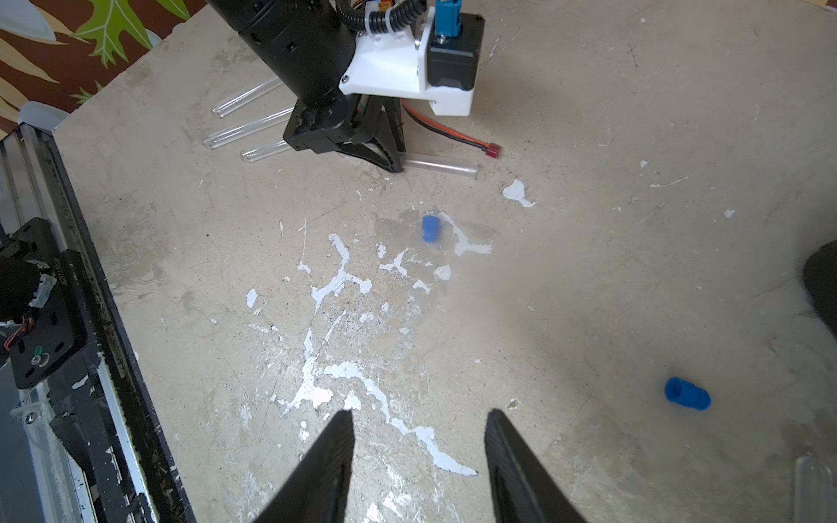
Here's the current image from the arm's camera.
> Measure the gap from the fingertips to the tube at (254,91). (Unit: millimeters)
roughly 437 mm
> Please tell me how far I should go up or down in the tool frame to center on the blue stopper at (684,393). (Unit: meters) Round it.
down by 0.07 m
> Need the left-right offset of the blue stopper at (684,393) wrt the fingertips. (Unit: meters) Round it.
right by 0.18 m
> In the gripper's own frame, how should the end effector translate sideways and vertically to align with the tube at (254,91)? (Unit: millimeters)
left by 215 mm, up by 101 mm
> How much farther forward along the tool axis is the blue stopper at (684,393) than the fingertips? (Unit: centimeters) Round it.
roughly 8 cm
